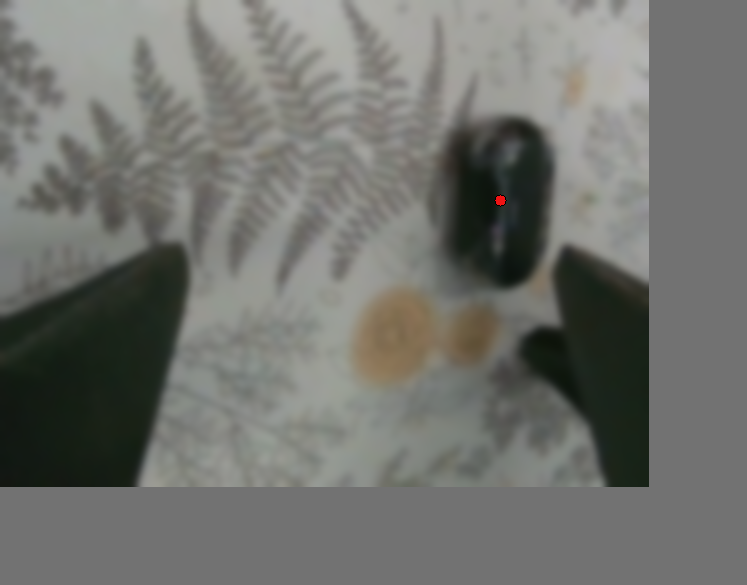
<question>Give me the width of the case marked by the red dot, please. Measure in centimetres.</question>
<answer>3.9</answer>
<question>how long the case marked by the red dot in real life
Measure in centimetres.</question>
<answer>6.2</answer>
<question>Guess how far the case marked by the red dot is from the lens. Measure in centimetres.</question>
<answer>22.9</answer>
